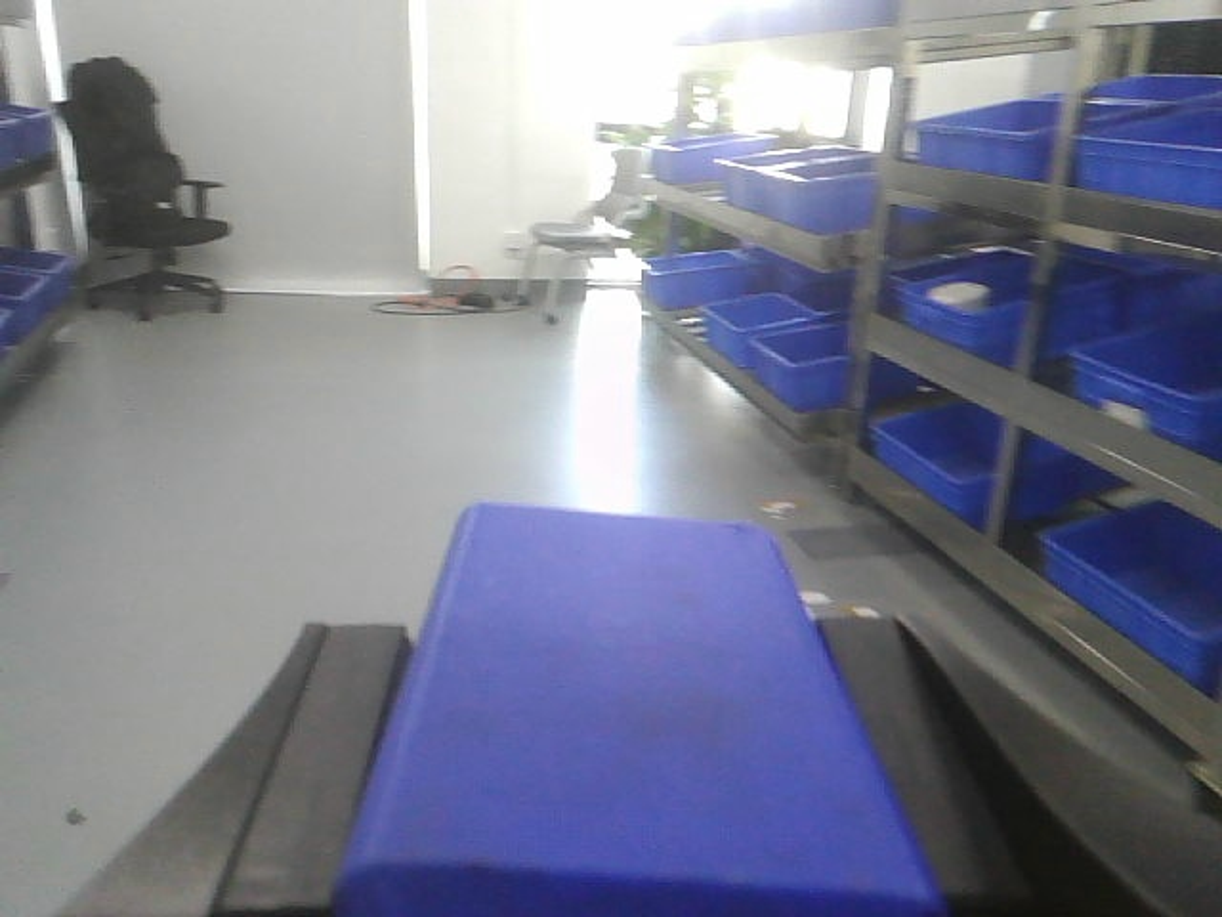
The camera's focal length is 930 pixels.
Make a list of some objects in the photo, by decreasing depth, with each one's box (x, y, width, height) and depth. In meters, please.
blue plastic bin: [701, 292, 137, 77], 3.534 m
blue plastic bin: [0, 269, 50, 75], 3.032 m
blue plastic bin: [752, 323, 168, 88], 2.788 m
blue plastic bin: [762, 151, 116, 84], 2.768 m
blue plastic bin: [871, 403, 250, 126], 2.553 m
blue plastic bin: [895, 250, 228, 115], 2.165 m
blue plastic bin: [915, 96, 227, 85], 2.037 m
blue plastic bin: [1041, 502, 181, 195], 1.942 m
blue plastic bin: [1071, 317, 151, 141], 1.918 m
metal shelving rack: [846, 0, 376, 793], 1.908 m
blue plastic bin: [1077, 107, 145, 101], 1.633 m

